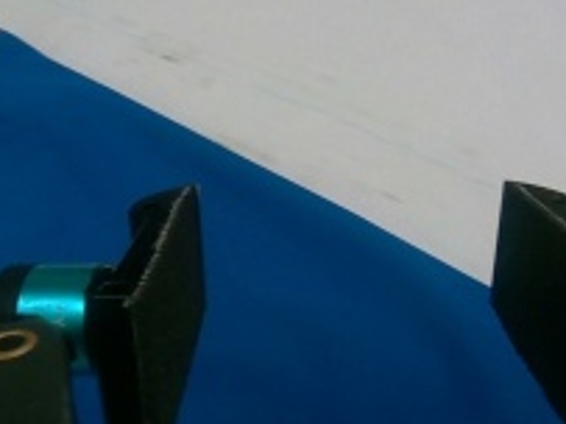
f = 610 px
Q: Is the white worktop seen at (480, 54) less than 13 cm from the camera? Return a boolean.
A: false
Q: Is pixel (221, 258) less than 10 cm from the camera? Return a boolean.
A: false
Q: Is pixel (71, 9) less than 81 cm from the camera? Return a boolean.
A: true
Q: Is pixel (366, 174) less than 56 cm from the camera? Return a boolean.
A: true
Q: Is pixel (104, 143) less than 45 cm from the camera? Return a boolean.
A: true
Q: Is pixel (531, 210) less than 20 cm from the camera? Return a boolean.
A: true
